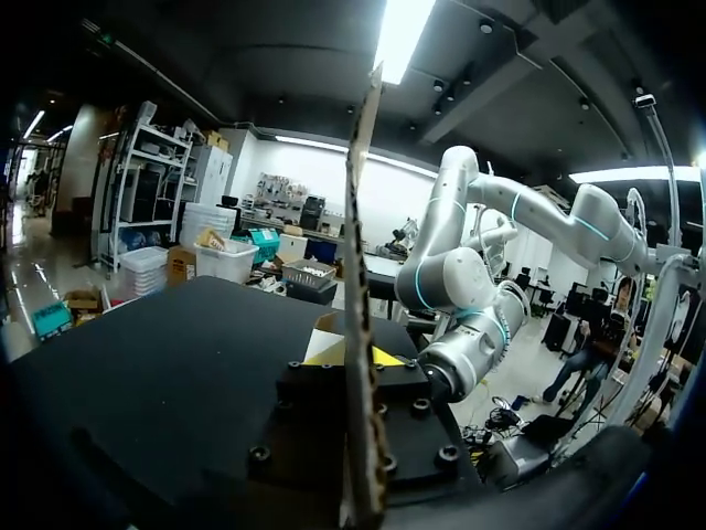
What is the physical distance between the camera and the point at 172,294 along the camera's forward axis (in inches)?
17.93

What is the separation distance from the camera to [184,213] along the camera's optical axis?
151.7 cm

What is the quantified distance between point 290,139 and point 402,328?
16.893 ft

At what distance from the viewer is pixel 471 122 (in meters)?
3.21

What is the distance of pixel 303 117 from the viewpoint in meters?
4.13

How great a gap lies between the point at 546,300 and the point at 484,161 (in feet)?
14.09

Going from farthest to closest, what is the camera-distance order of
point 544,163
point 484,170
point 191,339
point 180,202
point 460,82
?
point 484,170 > point 544,163 > point 180,202 > point 460,82 > point 191,339

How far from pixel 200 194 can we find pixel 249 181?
67.24 inches

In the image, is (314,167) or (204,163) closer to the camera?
(204,163)

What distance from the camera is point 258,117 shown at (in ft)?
13.29

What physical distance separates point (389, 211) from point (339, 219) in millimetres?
1154

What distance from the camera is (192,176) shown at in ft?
10.07

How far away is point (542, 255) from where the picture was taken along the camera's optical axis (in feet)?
17.11

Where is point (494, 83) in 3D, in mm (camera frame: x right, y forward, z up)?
(1510, 1622, 1901)

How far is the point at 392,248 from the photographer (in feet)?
14.50

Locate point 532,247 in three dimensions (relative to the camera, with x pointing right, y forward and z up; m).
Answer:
(5.075, 5.252, 0.329)

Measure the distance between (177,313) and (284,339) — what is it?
250 mm

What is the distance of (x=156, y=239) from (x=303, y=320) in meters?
3.16

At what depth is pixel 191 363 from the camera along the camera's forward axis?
269mm

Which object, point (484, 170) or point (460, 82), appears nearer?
point (460, 82)

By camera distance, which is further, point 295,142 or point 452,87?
point 295,142

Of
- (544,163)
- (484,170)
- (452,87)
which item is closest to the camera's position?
(452,87)

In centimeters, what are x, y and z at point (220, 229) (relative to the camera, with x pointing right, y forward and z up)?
(-106.4, 161.1, 23.9)
